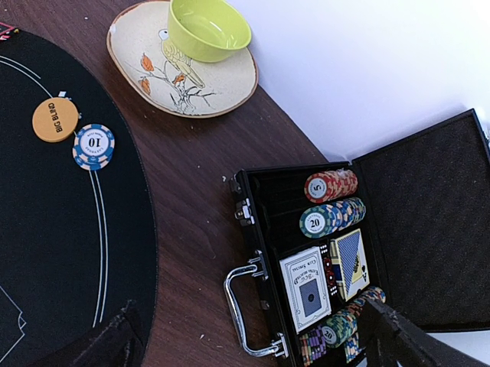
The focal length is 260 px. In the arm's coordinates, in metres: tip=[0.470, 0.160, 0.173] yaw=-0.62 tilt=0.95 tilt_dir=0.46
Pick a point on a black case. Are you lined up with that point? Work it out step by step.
Black case: pixel (424, 190)
Going straight down, the gripper lands at: (159, 295)
Offset right in the picture ≈ 0.300 m
Offset up in the picture ≈ 0.116 m
Picture right, in the arm's axes = (cos(yaw), sin(yaw)) = (cos(-0.62), sin(-0.62)) = (0.814, -0.581)
Picture up, in the arm's axes = (-sin(yaw), cos(yaw)) = (0.581, 0.814)
Move = offset right * picture right + offset up * picture up = 0.300 * (0.814, -0.581) + 0.116 * (0.581, 0.814) = (0.312, -0.080) m
Goal = tip + move = (0.470, 0.160) + (0.312, -0.080) = (0.782, 0.080) m
Length of the move = sqrt(0.312^2 + (-0.080)^2) = 0.322 m
Lined up (within 0.02 m)? 0.322 >= 0.02, so no
